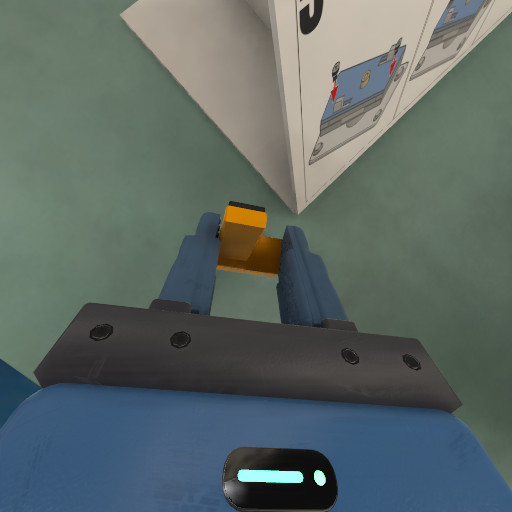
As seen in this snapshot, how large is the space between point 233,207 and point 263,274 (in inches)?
2.37

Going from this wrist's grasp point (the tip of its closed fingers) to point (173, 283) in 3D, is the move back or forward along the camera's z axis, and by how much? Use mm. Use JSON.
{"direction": "back", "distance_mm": 65}

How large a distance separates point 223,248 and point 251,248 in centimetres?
1.5

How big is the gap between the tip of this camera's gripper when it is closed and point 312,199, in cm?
7.2

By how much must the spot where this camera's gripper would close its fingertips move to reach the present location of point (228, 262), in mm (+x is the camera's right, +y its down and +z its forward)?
(-12, 14, -11)

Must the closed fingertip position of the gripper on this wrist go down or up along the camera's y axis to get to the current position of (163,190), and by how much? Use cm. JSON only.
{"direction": "up", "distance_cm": 3.9}

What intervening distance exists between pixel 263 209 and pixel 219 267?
53 mm

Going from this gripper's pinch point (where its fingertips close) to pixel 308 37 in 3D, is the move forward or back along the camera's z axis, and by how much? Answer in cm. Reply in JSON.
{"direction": "back", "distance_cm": 5.9}

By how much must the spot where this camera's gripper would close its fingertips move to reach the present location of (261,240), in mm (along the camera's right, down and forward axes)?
(7, 1, -5)

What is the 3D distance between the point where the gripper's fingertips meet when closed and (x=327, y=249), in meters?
0.081

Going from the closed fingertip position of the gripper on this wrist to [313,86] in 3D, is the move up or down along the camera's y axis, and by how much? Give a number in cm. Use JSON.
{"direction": "up", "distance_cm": 6.7}

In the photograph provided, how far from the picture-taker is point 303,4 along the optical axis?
84mm

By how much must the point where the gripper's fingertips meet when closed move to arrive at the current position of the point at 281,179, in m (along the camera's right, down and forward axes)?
(0.024, -0.050, 0.042)

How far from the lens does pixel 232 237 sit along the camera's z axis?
0.381 feet

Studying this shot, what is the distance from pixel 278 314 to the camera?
19.8 centimetres

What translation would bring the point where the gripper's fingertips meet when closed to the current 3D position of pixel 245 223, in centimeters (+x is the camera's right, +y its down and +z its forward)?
(-0.1, -0.3, -4.9)

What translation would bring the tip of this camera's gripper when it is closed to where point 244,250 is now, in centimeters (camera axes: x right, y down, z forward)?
(-0.2, 0.7, -2.4)

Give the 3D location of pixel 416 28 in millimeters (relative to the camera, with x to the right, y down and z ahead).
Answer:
(90, -127, 139)

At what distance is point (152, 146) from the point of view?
0.184 m

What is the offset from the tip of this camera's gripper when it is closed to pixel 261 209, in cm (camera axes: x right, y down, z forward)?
(0.6, -1.0, -4.5)
